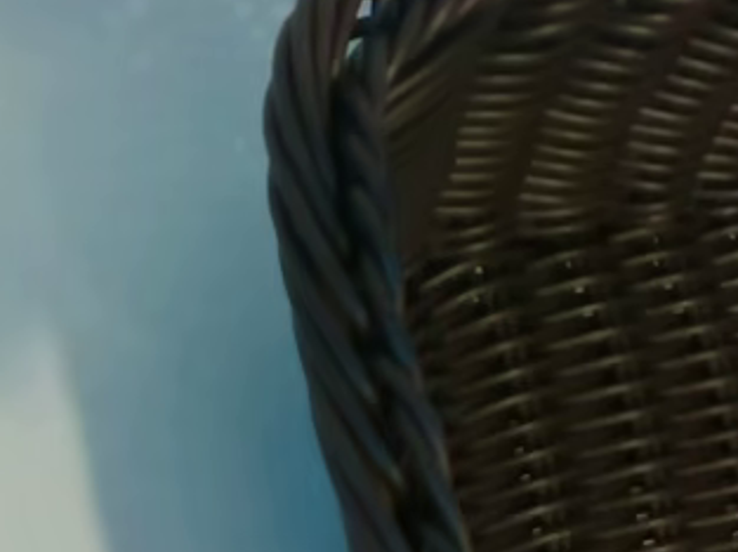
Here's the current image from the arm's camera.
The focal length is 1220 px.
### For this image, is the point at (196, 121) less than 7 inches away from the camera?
No.

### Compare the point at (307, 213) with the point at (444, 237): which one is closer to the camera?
The point at (307, 213).

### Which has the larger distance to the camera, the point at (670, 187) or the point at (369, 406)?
The point at (670, 187).

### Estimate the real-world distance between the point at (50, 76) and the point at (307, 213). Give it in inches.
Approx. 5.0 inches.

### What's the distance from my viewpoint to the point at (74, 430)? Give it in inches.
Approx. 11.6 inches.

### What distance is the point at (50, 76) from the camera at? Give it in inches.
Approx. 11.9 inches.

